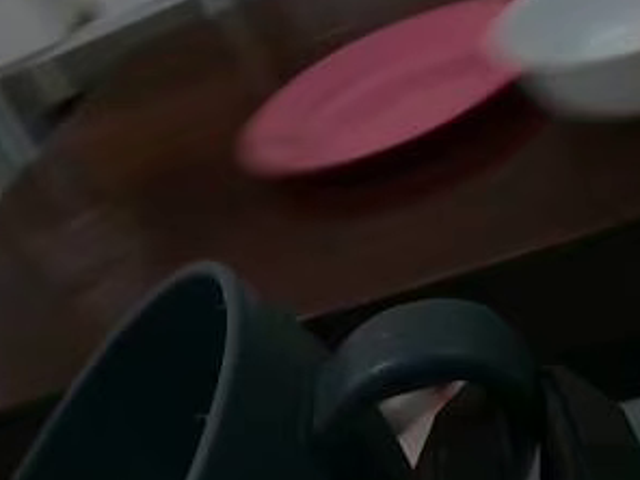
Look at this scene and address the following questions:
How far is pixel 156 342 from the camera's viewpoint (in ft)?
0.551

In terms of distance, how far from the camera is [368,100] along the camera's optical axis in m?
0.613

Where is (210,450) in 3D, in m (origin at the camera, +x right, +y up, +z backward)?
(-0.012, -0.023, -0.098)

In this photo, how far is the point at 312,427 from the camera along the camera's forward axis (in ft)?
0.346

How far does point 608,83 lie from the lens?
389mm

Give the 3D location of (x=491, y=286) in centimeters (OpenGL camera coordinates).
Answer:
(7.5, -2.0, -37.3)

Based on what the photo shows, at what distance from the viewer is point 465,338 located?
0.098m

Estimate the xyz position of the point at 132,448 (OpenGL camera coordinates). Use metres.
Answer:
(-0.036, -0.041, -0.174)

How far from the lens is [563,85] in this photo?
15.97 inches

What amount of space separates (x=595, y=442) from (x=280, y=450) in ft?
0.123

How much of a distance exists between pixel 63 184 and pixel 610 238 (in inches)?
22.17

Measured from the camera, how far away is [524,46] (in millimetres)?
454

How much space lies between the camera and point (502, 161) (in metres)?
0.442

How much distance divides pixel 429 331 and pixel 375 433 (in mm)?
15

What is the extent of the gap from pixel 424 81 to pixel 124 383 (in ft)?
1.497

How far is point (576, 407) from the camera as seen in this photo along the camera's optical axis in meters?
0.090

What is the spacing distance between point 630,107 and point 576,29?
0.315 feet
